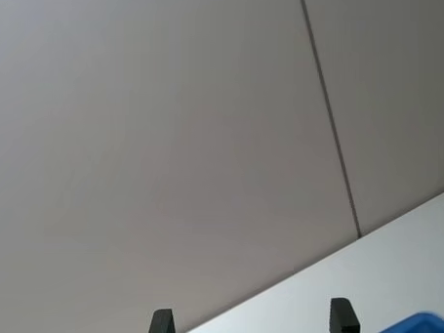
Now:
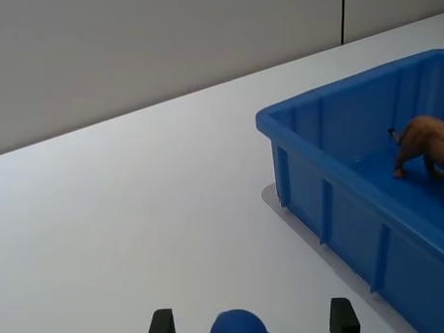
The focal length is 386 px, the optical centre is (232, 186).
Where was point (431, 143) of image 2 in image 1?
out of view
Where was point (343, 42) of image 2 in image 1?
[359, 234]
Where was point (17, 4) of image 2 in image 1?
[77, 281]
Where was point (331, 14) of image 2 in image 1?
[342, 216]
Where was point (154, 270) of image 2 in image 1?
out of view
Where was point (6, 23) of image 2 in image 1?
[69, 297]
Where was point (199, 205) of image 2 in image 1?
out of view
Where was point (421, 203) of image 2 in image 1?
out of view
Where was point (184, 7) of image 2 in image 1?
[210, 248]
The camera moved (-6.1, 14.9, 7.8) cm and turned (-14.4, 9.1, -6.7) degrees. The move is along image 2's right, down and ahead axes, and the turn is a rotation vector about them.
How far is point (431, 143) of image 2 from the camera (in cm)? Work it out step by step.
Match in image 1: out of view, so can't triangulate
Depth ~ 25.0 cm
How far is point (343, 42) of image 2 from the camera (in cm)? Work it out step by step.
Match in image 1: (359, 234)
Lens distortion: small
Corrected for the turn = (359, 234) rotated by (14.4, -9.1, 6.7) degrees = (293, 147)
Disparity in y = 147 - 42 = 105 px
Pixels from centre = 147 - 186 = -39 px
Depth = (focal length * move down - pixels from centre * move ahead) / disparity = (386 * 14.9 - (-39) * 7.8) / 105 = (5751.4 - (-304.2)) / 105 = 6055.6 / 105 = 57.7 cm
